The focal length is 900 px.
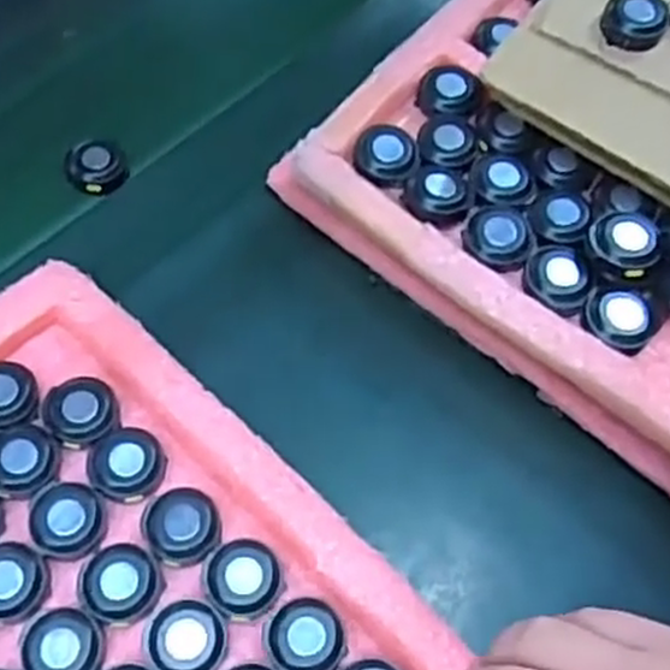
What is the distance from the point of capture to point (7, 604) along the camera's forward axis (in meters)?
0.338

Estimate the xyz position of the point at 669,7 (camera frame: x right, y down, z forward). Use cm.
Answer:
(15.8, -15.4, 42.1)

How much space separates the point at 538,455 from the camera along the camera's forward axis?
1.339 ft

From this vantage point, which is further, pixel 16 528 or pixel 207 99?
pixel 207 99

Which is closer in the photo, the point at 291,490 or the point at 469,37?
the point at 291,490

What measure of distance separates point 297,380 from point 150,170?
0.497 ft

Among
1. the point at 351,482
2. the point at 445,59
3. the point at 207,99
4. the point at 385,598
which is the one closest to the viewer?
the point at 385,598

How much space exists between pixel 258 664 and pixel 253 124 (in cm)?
28.2

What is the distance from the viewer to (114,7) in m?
0.535

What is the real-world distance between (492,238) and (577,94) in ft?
0.264

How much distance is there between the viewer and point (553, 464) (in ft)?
1.336

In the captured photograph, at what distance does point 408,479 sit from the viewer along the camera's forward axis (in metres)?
0.397

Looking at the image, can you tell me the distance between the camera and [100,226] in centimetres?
43.9

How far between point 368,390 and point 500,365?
64 mm

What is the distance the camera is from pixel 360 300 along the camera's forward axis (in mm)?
424

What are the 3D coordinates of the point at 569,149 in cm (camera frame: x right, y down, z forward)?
(10.9, -8.6, 41.8)

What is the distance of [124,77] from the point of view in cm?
50.8

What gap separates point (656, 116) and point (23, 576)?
333mm

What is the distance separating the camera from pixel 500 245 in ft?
1.306

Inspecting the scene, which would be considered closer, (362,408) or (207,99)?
(362,408)

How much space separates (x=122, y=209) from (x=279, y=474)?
169 mm

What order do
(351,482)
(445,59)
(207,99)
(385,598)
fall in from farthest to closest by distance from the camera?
1. (207,99)
2. (445,59)
3. (351,482)
4. (385,598)

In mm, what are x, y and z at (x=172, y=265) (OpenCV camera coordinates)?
(-77, -33, 423)
